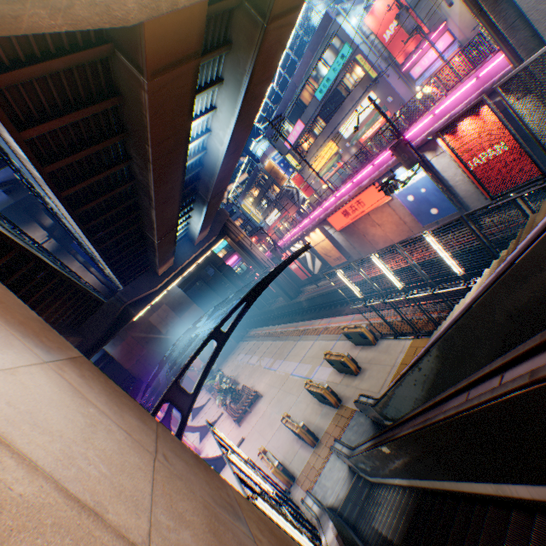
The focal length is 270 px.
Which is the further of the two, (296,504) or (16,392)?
(296,504)

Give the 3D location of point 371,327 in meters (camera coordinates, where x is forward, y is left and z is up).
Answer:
(16.84, -6.08, -3.34)

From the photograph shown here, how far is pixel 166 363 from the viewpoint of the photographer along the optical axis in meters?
23.1

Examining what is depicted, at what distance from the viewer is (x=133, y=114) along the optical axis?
9.56 meters

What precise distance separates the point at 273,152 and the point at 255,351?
3213 cm

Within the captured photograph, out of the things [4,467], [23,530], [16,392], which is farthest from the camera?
[16,392]

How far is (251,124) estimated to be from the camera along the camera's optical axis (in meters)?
16.3

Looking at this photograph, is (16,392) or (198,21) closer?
(16,392)

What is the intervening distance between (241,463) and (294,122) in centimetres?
3639

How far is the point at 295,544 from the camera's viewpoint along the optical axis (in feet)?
14.2

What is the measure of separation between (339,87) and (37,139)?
28.5 meters

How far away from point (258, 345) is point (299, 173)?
84.8ft

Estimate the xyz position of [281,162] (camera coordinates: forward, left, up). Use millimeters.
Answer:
(45281, -1344, 18325)

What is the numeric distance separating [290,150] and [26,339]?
38.8 meters

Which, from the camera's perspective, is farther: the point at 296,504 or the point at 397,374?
the point at 397,374

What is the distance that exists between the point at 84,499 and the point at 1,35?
6.62 metres

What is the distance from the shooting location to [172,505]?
7.47ft

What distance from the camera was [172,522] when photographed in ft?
6.73

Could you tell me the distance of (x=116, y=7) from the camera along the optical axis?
4.81 m

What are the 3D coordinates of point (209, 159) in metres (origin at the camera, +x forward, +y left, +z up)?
(18.33, 4.27, 7.65)

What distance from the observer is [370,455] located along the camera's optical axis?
6.29m

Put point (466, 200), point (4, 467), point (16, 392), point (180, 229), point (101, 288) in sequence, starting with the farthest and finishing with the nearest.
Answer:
point (101, 288) > point (180, 229) > point (466, 200) > point (16, 392) > point (4, 467)

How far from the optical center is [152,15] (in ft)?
17.6
